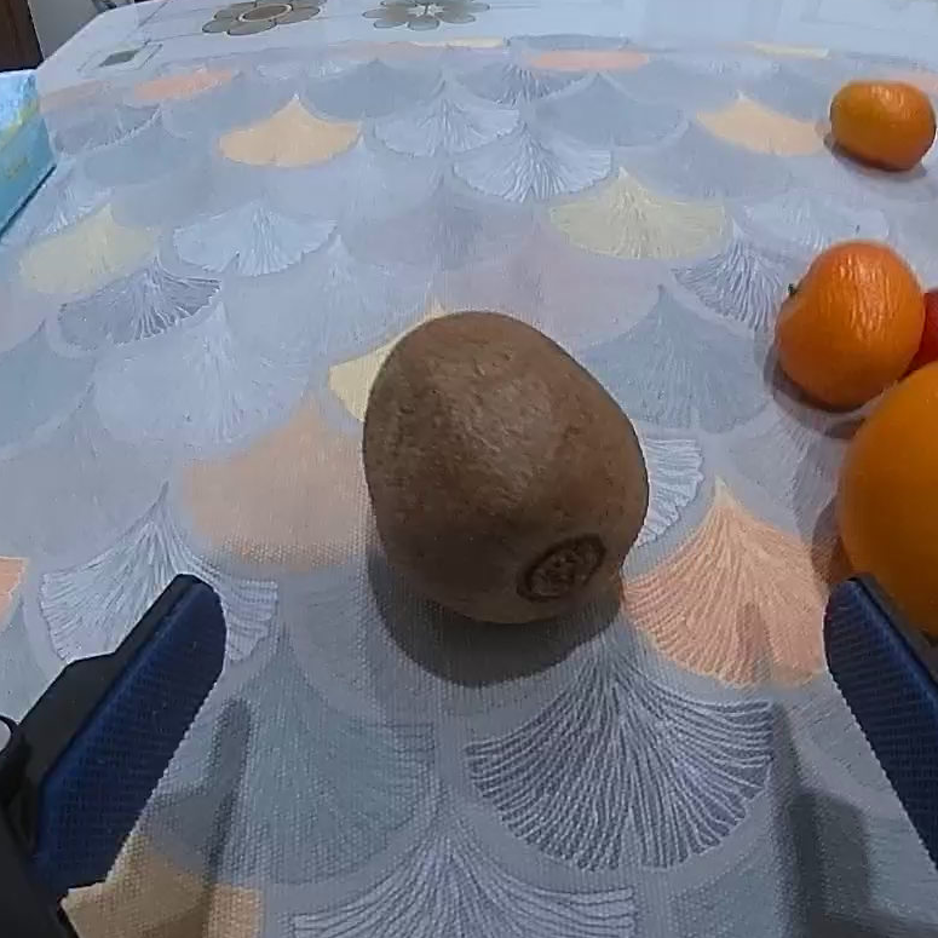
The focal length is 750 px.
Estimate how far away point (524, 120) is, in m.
0.281
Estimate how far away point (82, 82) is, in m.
0.386
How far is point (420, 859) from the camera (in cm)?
10.8
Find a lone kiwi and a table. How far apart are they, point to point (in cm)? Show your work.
Lone kiwi: pixel (504, 467), depth: about 11.4 cm
Table: pixel (473, 849), depth: about 11.1 cm
Gap in the image plane: about 6.8 cm
Depth gap = 11.4 - 11.1 = 0.3 cm
Straight-line distance = sqrt(gap in the image plane^2 + depth gap^2) = sqrt(6.8^2 + 0.3^2) = 6.8 cm
